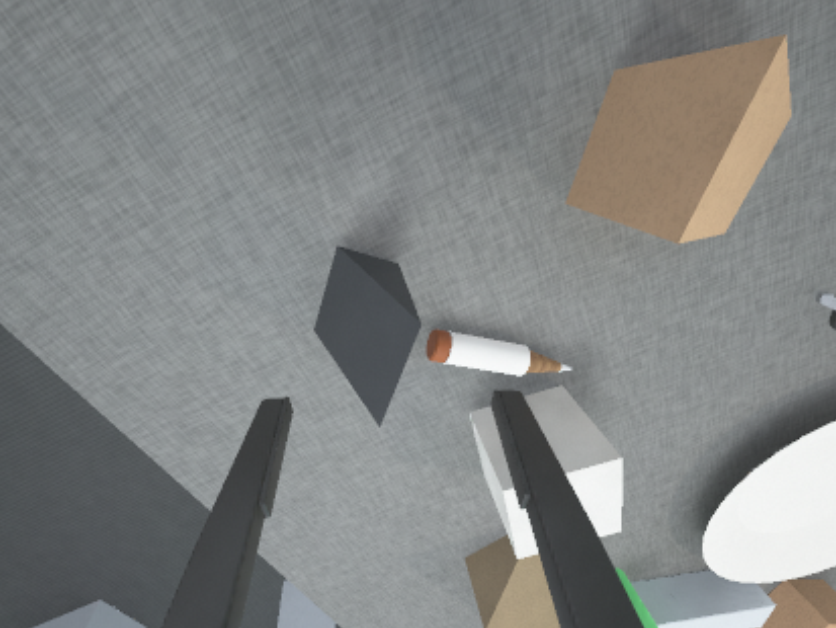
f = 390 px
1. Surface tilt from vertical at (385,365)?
25°.
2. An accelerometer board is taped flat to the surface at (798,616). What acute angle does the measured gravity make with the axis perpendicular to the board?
90°.
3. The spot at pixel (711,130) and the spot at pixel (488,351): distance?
4.8 inches.
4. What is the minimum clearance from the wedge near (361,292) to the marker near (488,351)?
1.1 inches.
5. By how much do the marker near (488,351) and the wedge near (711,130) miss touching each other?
3.0 inches.
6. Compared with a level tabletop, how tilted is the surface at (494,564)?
90°.
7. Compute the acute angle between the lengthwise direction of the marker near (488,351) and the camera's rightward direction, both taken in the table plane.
16°.
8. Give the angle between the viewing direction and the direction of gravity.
27°.
